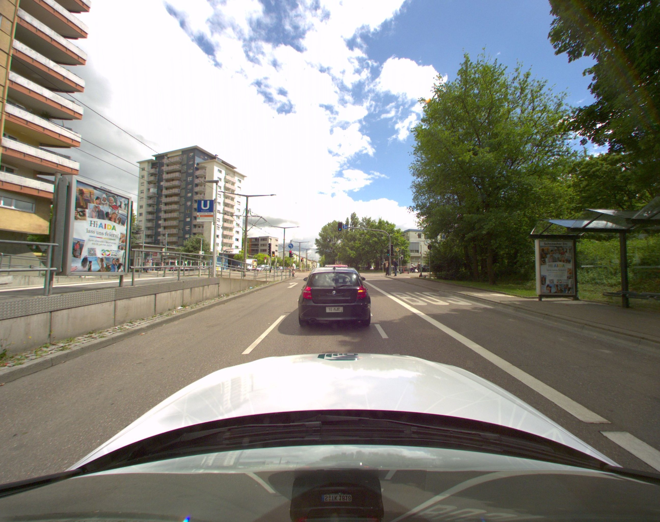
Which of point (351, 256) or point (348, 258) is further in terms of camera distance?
point (348, 258)

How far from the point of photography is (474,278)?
1915cm

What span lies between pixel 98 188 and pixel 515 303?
11449mm

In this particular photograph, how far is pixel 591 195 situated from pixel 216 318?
31.9m

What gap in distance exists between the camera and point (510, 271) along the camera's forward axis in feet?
61.2

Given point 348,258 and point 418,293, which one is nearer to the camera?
point 418,293

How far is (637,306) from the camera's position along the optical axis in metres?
8.08

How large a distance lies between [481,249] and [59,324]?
21.7 m

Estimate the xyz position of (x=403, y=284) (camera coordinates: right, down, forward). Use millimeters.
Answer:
(4940, 1725, 17607)

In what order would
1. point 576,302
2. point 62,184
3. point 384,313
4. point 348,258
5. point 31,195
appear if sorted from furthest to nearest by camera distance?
point 348,258 → point 31,195 → point 576,302 → point 384,313 → point 62,184

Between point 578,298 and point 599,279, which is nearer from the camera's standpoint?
point 578,298

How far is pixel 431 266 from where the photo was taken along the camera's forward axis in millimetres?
22194

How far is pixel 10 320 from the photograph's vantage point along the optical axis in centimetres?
370

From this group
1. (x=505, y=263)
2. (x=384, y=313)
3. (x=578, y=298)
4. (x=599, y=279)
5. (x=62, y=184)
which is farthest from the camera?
(x=505, y=263)

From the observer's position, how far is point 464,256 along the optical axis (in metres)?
20.9

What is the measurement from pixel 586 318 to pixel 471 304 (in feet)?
10.2

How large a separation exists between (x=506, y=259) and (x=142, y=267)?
2546 cm

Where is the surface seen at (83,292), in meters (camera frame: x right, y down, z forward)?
(-4.92, 0.63, 4.85)

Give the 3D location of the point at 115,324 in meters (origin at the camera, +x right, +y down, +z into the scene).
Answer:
(-4.85, 1.43, 5.48)

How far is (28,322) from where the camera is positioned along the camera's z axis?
3930mm

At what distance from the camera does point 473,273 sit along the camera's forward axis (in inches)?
777

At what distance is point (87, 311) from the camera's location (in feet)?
15.9

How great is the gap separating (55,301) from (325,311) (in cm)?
476
